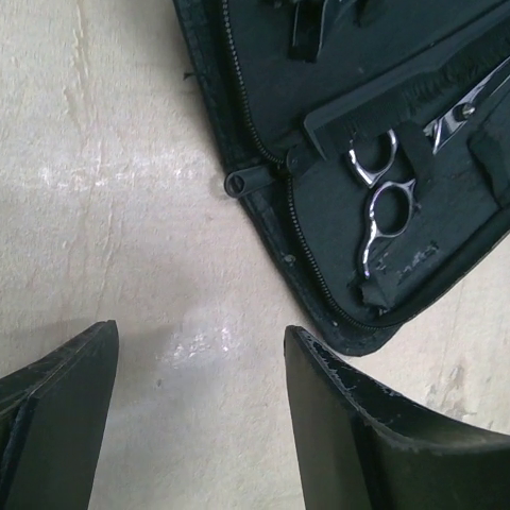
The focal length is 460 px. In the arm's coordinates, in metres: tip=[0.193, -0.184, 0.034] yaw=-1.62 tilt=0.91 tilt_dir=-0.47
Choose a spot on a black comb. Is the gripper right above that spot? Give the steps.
Black comb: pixel (425, 84)
Where the gripper would land: (171, 321)
Gap right in the picture ≈ 0.118 m
Gap up in the picture ≈ 0.103 m
Picture right, in the arm's axes = (cos(yaw), sin(yaw)) = (cos(-1.62), sin(-1.62)) = (-0.049, -0.999)
Picture up, in the arm's axes = (-sin(yaw), cos(yaw)) = (0.999, -0.049)
Move = gap right * picture right + gap up * picture up = 0.118 * (-0.049, -0.999) + 0.103 * (0.999, -0.049) = (0.097, -0.123) m
Target = tip + move = (0.193, -0.184) + (0.097, -0.123) = (0.290, -0.307) m
Length of the move = sqrt(0.097^2 + (-0.123)^2) = 0.157 m
Lined up (within 0.02 m)? 0.157 >= 0.02, so no
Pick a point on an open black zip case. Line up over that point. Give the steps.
Open black zip case: pixel (509, 181)
Where the gripper would land: (171, 321)
Gap right in the picture ≈ 0.188 m
Gap up in the picture ≈ 0.064 m
Picture right, in the arm's axes = (cos(yaw), sin(yaw)) = (cos(-1.62), sin(-1.62)) = (-0.049, -0.999)
Picture up, in the arm's axes = (-sin(yaw), cos(yaw)) = (0.999, -0.049)
Move = gap right * picture right + gap up * picture up = 0.188 * (-0.049, -0.999) + 0.064 * (0.999, -0.049) = (0.055, -0.191) m
Target = tip + move = (0.193, -0.184) + (0.055, -0.191) = (0.248, -0.375) m
Length of the move = sqrt(0.055^2 + (-0.191)^2) = 0.199 m
Lined up to begin with (within 0.02 m)? 0.199 >= 0.02, so no
